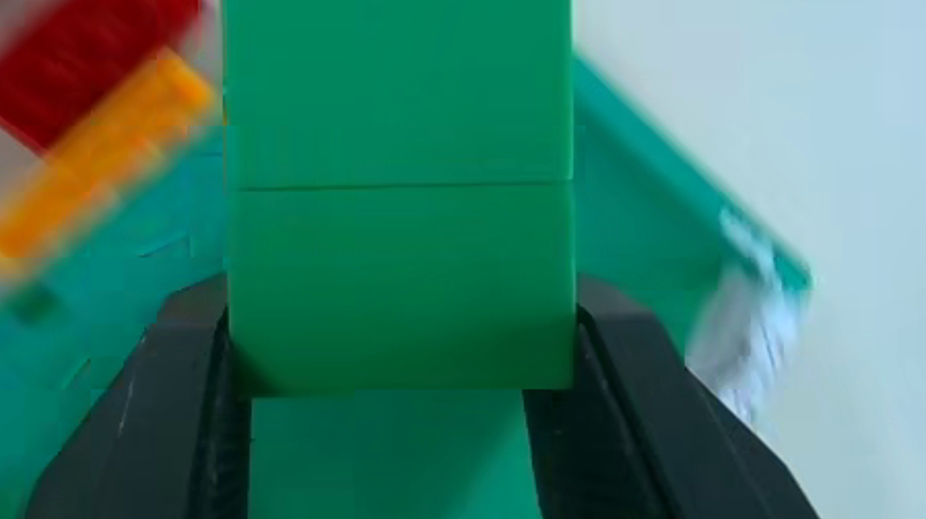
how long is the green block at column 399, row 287 Best guess, 0.032 m.
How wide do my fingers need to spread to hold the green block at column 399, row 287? It measures about 0.019 m.
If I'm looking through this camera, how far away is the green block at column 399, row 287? Roughly 0.076 m from the viewpoint.
